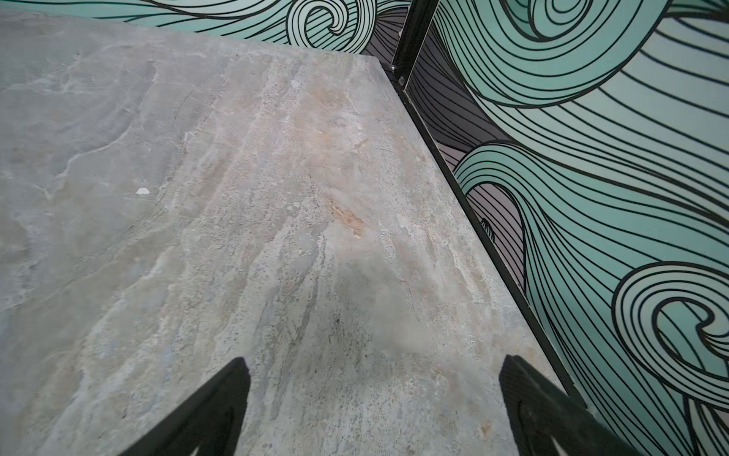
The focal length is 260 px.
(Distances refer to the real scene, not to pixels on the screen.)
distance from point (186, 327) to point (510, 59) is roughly 41.8cm
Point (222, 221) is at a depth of 22.1cm.
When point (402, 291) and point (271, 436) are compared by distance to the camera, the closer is point (271, 436).
